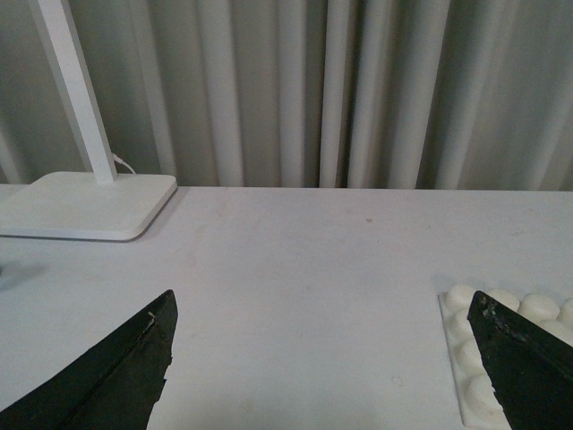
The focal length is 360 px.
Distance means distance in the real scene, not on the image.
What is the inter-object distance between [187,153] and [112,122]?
12.6 centimetres

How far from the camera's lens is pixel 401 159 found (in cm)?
53.1

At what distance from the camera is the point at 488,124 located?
50.9 cm

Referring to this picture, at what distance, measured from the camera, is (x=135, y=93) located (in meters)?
0.529

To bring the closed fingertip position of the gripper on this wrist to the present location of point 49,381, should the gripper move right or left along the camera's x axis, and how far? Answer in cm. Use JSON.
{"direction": "left", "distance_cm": 5.2}

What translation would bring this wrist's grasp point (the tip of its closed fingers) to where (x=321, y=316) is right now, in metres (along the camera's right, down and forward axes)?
(0.024, 0.065, 0.219)

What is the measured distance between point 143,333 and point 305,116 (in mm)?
483

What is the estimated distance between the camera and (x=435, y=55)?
1.485 ft

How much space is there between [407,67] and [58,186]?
512 millimetres

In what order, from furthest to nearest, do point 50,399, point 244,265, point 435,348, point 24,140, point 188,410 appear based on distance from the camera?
point 24,140
point 244,265
point 435,348
point 188,410
point 50,399

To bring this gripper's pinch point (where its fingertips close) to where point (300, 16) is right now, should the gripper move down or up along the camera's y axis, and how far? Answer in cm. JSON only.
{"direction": "up", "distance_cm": 27.9}

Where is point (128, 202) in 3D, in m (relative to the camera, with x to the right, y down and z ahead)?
(-0.207, -0.022, 0.465)

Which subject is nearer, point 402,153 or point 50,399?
point 50,399

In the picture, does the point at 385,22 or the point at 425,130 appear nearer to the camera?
the point at 385,22

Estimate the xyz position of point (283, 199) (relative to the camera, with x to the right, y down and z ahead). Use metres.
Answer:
(-0.005, -0.030, 0.533)

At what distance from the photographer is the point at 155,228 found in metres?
0.451

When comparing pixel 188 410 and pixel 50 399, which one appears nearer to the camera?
pixel 50 399

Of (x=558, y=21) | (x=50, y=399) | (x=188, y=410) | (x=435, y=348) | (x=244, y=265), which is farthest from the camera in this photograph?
(x=558, y=21)

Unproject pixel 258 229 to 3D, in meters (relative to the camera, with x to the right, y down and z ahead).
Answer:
(-0.036, 0.013, 0.453)

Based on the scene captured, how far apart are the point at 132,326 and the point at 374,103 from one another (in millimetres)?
476

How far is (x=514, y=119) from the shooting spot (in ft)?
1.663

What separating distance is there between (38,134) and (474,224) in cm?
67.1

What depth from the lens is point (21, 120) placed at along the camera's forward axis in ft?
1.846

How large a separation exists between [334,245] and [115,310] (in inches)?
9.39

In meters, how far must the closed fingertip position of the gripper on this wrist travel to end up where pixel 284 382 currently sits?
0.190

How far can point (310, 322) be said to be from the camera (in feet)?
1.031

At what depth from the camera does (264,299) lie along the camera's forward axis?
34.0 centimetres
